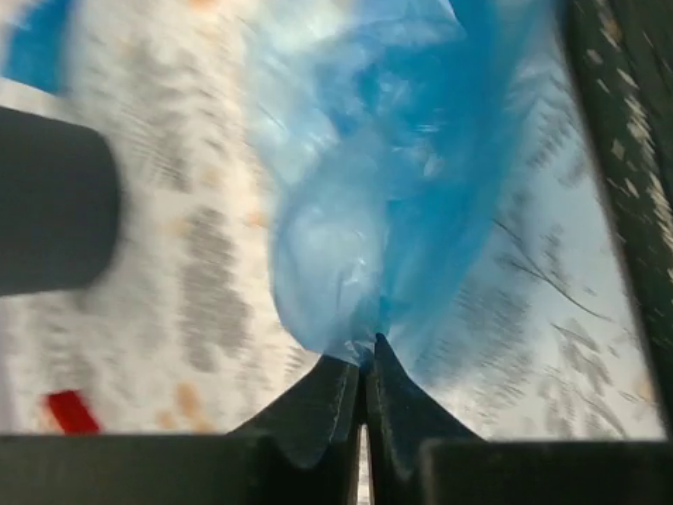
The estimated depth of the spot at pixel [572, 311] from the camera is 10.2in.
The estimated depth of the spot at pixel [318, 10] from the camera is 14.3in.
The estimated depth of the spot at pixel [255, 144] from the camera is 15.8in.
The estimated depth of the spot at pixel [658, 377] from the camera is 9.3in.
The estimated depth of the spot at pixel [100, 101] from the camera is 21.1in.
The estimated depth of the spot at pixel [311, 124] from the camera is 14.1in.
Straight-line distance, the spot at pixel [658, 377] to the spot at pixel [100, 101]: 20.2in.
